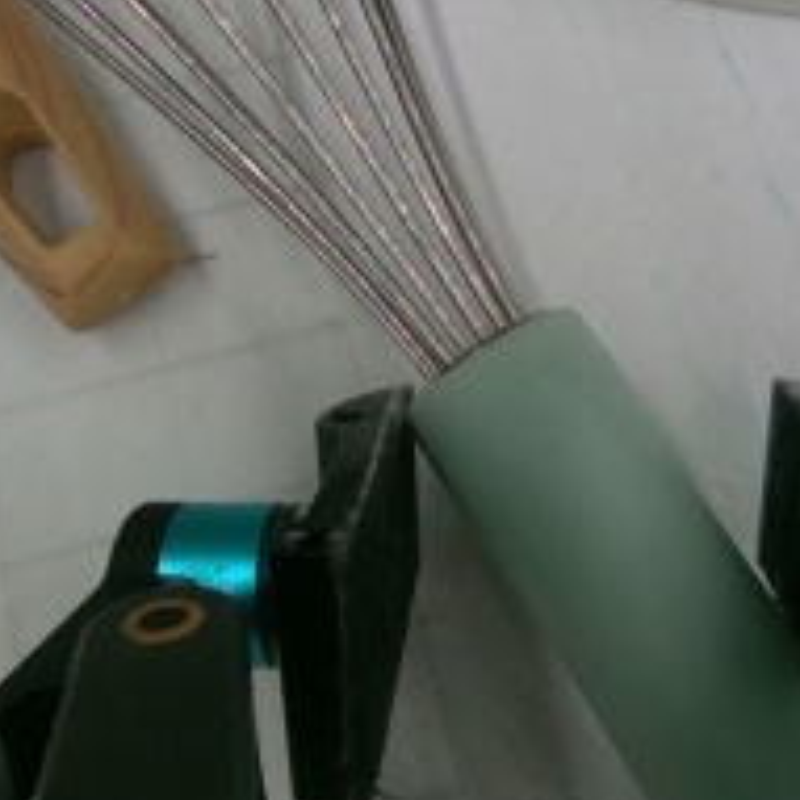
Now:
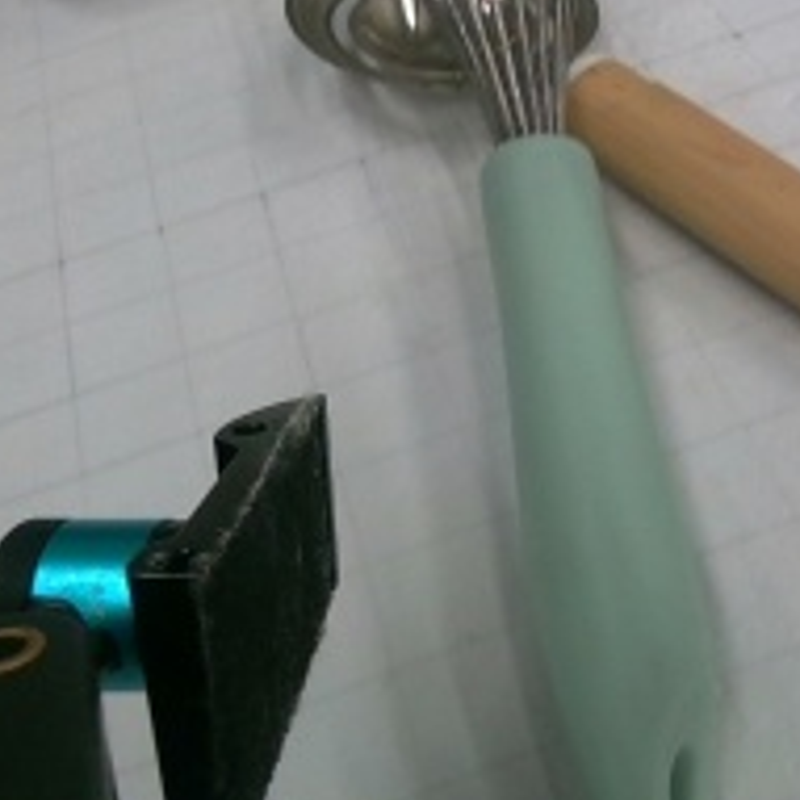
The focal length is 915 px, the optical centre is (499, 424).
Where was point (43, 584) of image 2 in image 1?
on the gripper
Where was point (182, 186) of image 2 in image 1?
out of view
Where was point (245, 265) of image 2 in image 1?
out of view
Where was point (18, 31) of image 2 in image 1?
out of view
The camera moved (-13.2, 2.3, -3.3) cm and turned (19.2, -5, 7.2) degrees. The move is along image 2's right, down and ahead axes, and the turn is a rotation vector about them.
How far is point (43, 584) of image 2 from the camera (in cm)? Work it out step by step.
Match in image 1: it moves with the camera, so can't triangulate
Estimated depth ≈ 7.5 cm
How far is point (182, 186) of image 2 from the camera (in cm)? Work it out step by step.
Match in image 1: out of view, so can't triangulate
Estimated depth ≈ 21.3 cm
